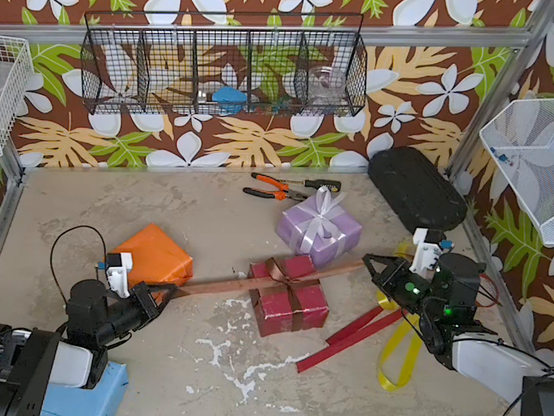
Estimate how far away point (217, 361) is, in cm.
90.7
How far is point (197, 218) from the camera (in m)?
1.14
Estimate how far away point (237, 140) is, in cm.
119.9
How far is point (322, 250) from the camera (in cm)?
98.3
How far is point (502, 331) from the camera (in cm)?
95.2
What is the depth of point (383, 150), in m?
1.23
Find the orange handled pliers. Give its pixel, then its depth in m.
(284, 192), 1.161 m
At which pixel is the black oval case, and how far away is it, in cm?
(428, 202), 108.9 cm
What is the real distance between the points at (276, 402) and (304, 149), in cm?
65.7
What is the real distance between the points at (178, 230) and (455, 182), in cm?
78.6
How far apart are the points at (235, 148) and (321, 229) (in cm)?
35.3
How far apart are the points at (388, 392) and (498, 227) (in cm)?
52.0
